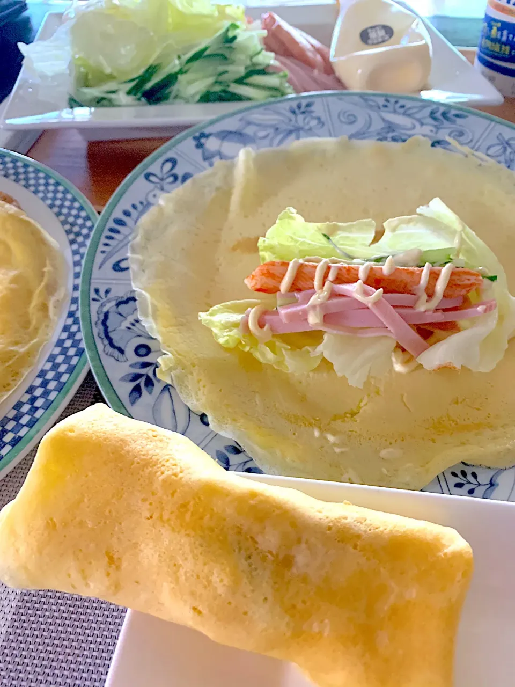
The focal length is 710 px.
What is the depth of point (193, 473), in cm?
20.7
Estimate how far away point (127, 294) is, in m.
0.31
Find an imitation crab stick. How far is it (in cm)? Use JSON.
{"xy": [373, 279], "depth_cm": 29.7}
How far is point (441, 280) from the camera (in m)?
0.29
